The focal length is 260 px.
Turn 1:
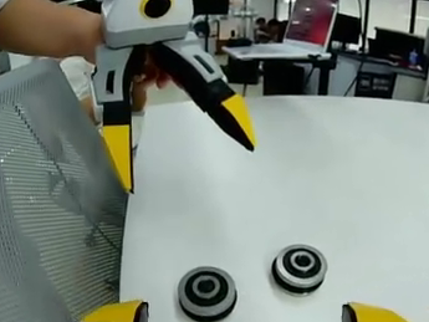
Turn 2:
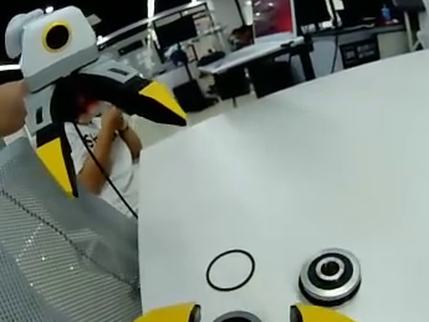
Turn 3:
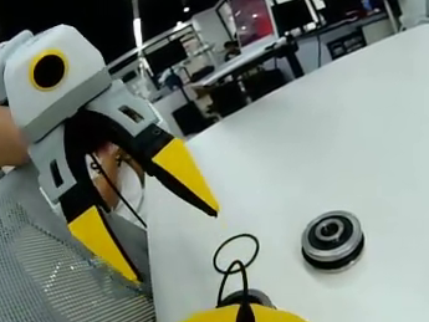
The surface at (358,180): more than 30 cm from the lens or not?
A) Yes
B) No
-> B
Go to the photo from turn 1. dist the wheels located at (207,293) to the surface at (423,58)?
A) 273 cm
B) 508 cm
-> A
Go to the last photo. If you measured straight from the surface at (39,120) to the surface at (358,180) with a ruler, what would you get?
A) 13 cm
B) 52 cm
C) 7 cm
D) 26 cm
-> D
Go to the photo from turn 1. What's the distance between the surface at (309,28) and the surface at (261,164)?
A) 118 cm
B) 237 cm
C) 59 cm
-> C
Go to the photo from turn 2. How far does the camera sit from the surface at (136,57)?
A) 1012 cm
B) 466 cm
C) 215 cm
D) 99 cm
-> B
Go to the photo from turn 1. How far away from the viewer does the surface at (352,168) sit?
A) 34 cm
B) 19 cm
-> A
